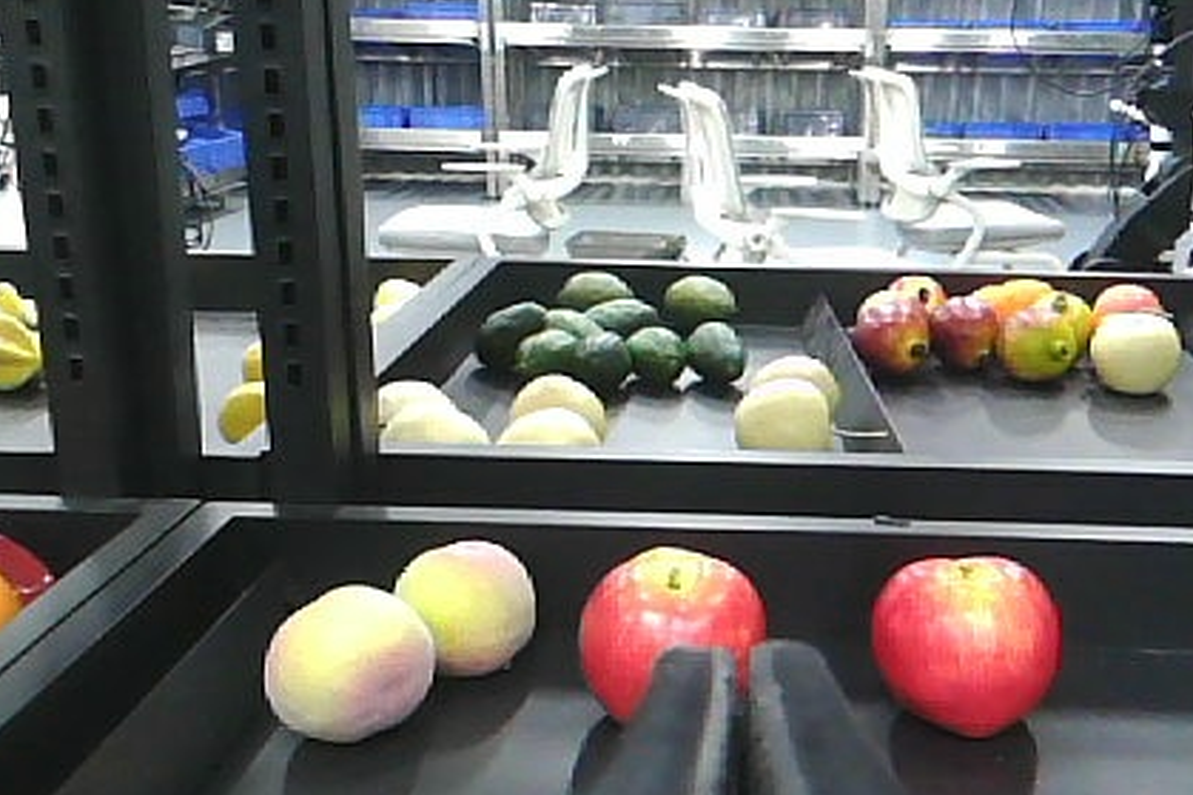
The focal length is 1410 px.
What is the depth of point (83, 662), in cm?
65.7
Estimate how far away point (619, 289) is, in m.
1.543
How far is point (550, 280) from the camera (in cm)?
161.5
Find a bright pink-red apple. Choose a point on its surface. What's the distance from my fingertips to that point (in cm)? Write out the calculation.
Where the fingertips would meet: at (736, 748), depth ≈ 12.0 cm
Bright pink-red apple: at (960, 628), depth ≈ 70.2 cm
Ahead = object depth − fingertip depth = 70.2 − 12.0 = 58.2 cm
Right of the fingertips ≈ 11.2 cm
Down from the fingertips ≈ 8.5 cm
Distance = √(ahead² + right² + down²) = √(58.2² + 11.2² + 8.5²) = 59.9 cm
